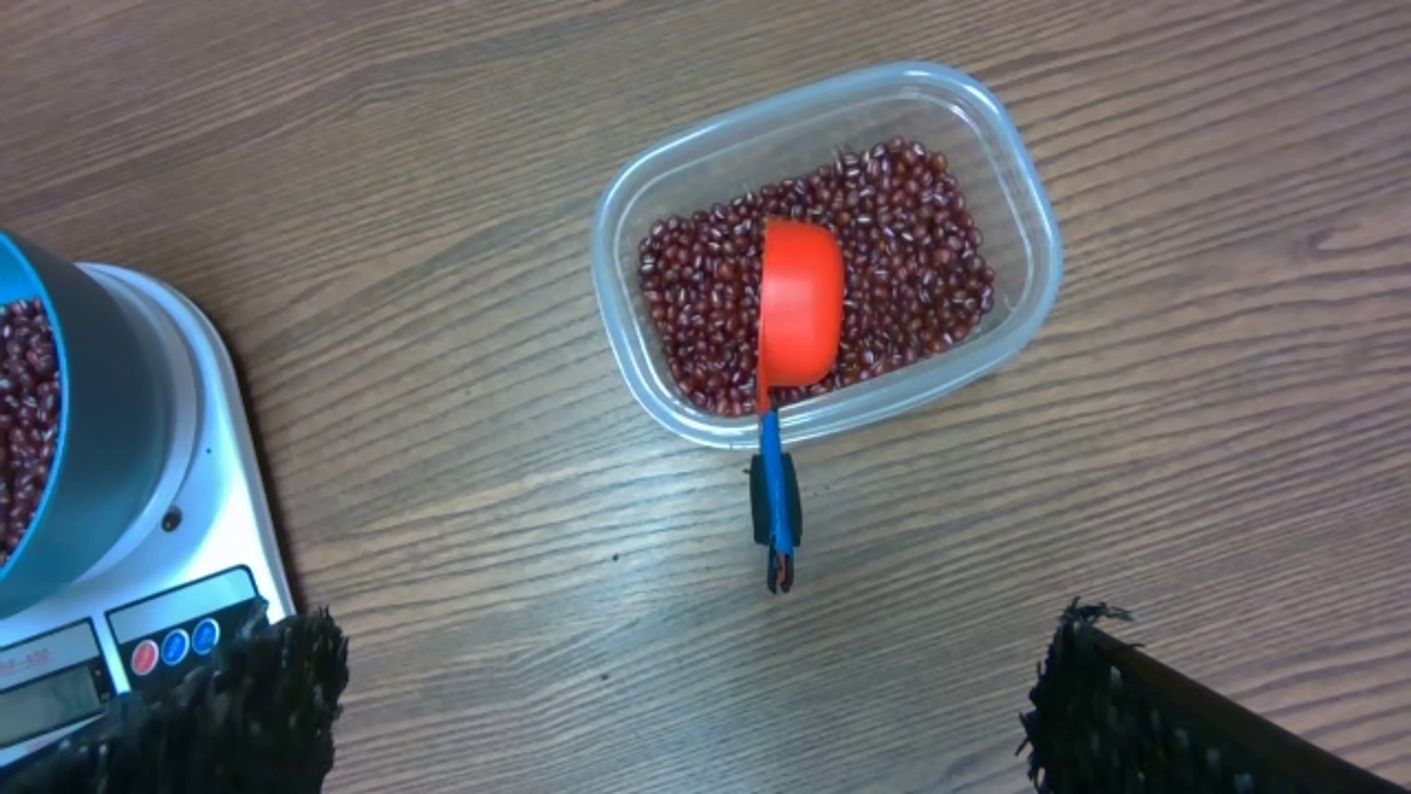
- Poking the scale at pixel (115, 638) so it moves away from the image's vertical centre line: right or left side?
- right
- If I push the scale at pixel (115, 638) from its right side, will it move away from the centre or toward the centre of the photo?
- away from the centre
